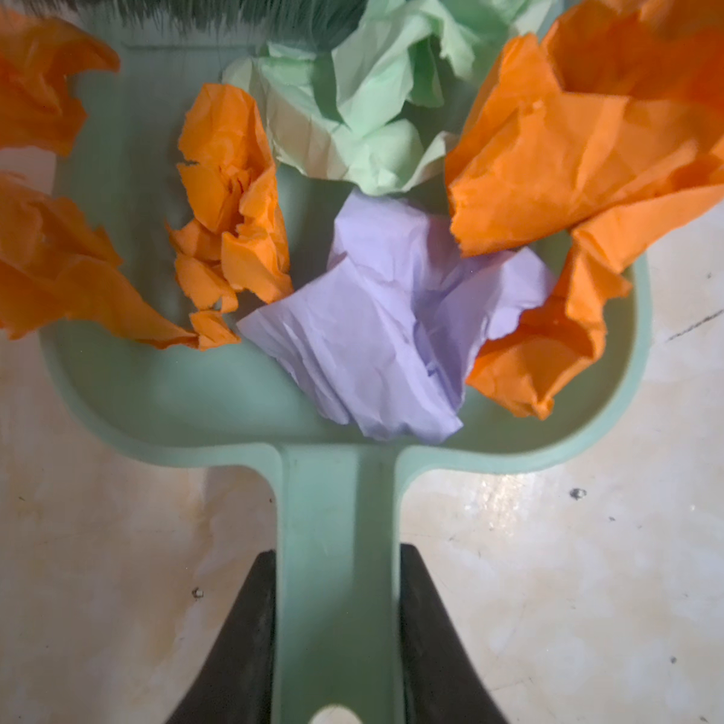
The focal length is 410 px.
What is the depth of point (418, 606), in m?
0.074
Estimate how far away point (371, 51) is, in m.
0.091
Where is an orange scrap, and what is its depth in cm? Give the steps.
Position in the image: (619, 124)
Edge pixels: (513, 40), (706, 210)
Apparent span = √((706 - 513)² + (210 - 40)²) = 257 px
Physical span ≈ 5.0 cm
Distance = focal length · physical span / apparent span = 410 · 5.0 / 257 = 8.0 cm
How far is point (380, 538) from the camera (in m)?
0.074
